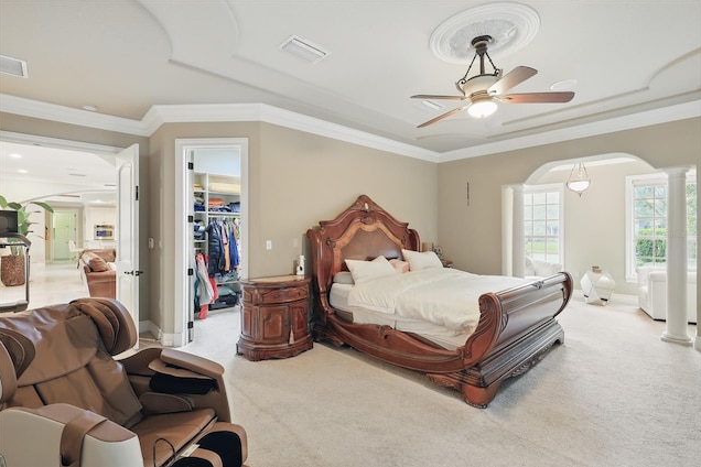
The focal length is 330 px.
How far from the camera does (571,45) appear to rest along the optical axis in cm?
262

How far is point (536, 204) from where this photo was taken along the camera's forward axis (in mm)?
7354

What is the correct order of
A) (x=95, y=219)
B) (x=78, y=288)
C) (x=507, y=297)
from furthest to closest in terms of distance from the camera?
(x=95, y=219) > (x=78, y=288) > (x=507, y=297)

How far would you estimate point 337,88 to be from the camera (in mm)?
3371

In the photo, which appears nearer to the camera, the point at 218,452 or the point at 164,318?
the point at 218,452

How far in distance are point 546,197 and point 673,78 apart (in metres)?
4.23

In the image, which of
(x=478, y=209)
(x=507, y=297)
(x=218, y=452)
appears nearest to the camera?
(x=218, y=452)

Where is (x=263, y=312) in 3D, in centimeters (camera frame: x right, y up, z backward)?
(-90, -82, -343)

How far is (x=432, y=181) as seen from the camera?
6140 millimetres

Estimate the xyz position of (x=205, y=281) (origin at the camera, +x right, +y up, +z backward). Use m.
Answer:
(-2.18, -0.72, -4.97)

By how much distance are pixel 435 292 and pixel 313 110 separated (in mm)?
2523

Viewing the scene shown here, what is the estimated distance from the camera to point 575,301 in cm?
609

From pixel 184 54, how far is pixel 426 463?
3.41m

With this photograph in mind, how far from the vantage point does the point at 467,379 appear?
2580 millimetres

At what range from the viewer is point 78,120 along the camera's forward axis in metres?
3.83

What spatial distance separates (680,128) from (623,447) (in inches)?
149

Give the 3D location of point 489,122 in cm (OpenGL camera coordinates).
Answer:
(188, 149, -445)

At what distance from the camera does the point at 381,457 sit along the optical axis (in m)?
1.97

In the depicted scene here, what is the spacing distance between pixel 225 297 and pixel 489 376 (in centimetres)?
447

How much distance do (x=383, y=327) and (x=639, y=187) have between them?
19.5 feet

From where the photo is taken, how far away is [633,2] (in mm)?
2134

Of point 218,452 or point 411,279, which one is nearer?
point 218,452
